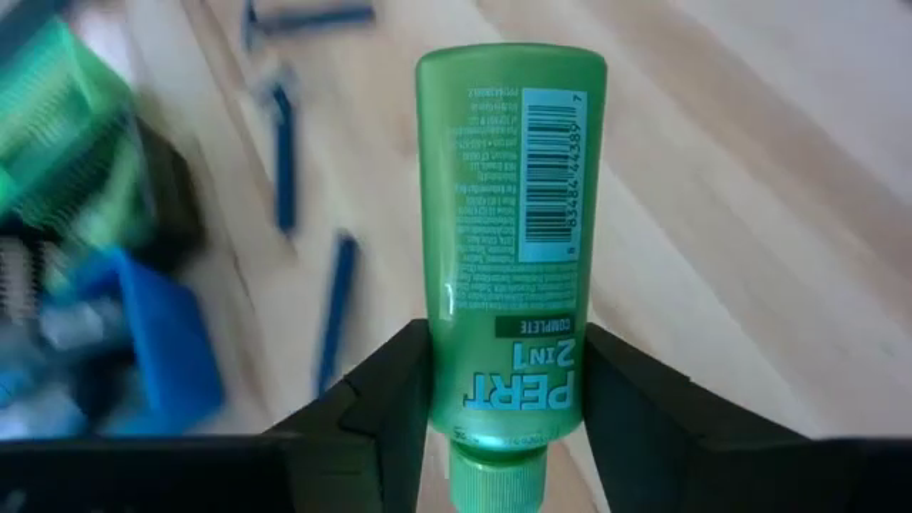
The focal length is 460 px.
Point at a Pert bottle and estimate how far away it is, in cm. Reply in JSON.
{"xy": [510, 97], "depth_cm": 8.4}
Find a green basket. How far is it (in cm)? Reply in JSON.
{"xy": [87, 91], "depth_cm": 32.6}
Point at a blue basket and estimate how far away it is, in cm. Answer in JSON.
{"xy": [175, 361], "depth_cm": 25.5}
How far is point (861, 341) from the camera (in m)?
0.180
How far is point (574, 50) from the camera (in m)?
0.085
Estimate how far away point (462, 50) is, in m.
0.086
